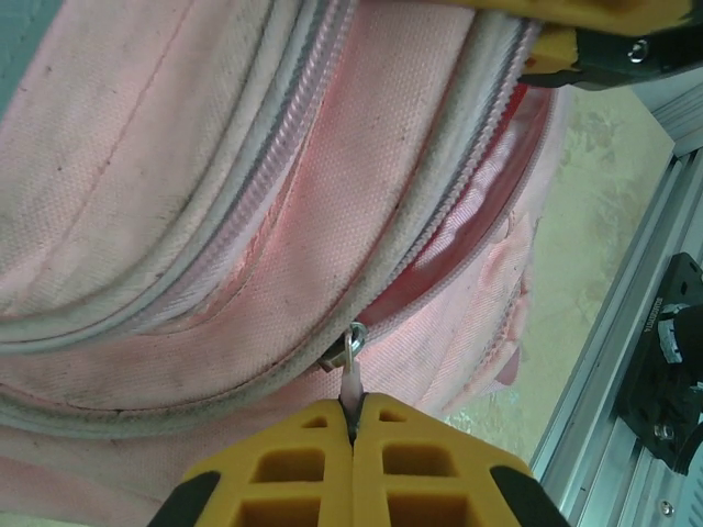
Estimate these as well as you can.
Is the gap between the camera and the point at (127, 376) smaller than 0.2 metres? yes
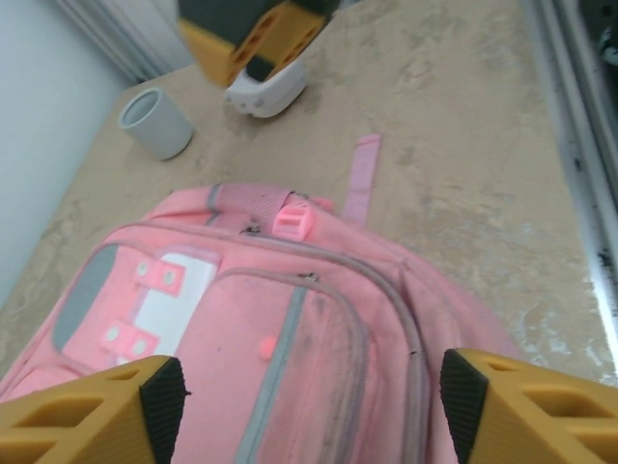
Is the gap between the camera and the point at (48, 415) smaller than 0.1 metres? yes
